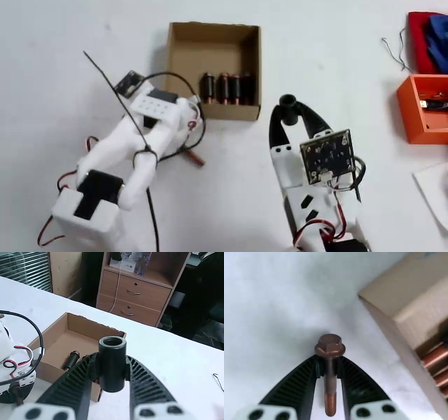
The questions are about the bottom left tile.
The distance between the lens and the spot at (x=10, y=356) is 20 cm.
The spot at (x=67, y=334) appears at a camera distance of 44 cm.
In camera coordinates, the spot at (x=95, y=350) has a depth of 42 cm.
